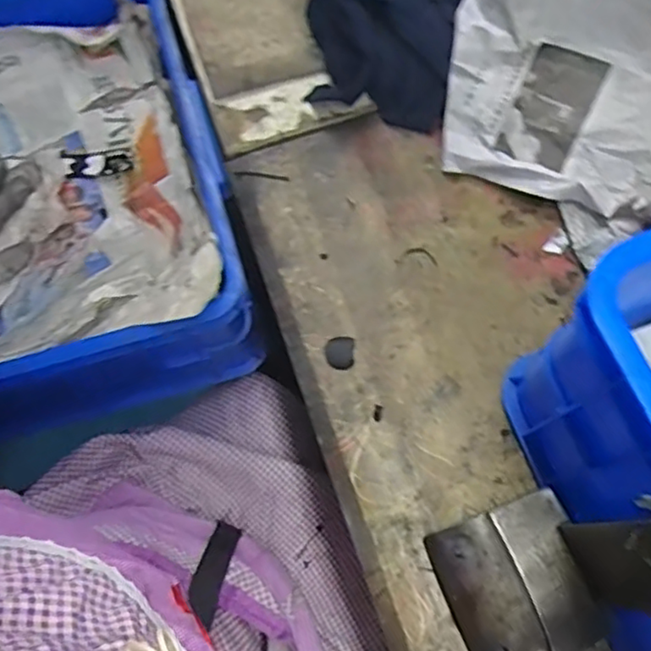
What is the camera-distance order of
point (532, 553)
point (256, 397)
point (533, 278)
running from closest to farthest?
point (532, 553)
point (533, 278)
point (256, 397)

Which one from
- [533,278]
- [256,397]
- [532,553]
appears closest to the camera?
[532,553]

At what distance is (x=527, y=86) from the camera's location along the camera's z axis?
0.523 m

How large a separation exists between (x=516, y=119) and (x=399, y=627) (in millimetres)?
399

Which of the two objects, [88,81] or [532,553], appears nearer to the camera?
[532,553]

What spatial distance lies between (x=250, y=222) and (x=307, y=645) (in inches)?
14.73

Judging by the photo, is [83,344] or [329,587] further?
[329,587]

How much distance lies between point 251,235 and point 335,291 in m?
0.085

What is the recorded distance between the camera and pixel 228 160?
55.8 centimetres

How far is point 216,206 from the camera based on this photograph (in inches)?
21.45

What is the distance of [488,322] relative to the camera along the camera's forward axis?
20.17 inches

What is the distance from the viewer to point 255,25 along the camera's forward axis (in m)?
0.596

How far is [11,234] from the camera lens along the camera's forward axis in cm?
56.7

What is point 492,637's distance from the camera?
0.408 meters

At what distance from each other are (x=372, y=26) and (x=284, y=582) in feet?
1.563

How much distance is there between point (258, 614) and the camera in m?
0.503

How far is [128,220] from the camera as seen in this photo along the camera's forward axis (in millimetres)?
528

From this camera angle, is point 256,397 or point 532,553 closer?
point 532,553

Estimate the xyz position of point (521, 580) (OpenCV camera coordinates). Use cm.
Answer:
(12.5, 16.3, 40.5)

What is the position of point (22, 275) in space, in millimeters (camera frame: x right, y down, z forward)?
(-258, -42, 561)

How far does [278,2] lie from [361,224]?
0.762 feet

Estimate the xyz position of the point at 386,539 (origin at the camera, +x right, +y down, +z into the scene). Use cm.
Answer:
(4.4, 15.3, 45.7)

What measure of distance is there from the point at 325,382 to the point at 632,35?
0.345 meters
